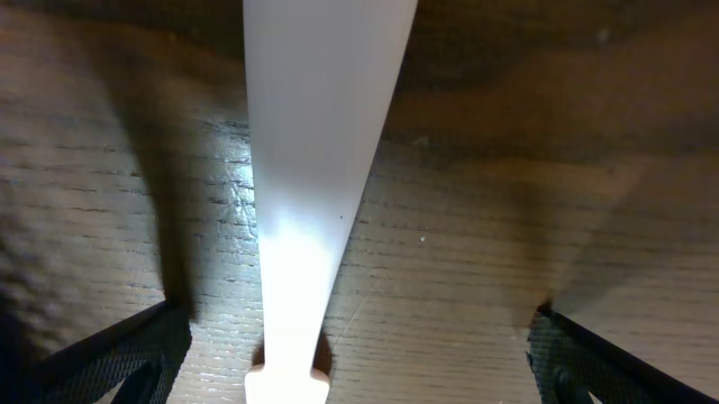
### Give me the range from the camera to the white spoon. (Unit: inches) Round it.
approx. 2 inches

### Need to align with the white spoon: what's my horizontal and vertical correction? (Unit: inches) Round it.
0 inches to the left, then 3 inches up

